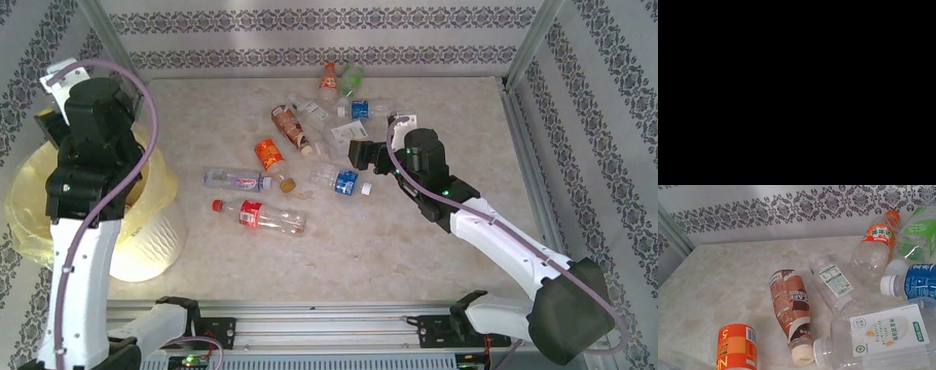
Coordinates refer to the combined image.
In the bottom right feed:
What does the white label located at (892, 340) measure lengthwise? Measure in cm. Leave out the unit.
Answer: 8.6
Checking: how far is the white label located at (892, 340) from my camera right now? Measure in cm. Leave out the unit.
Answer: 30.2
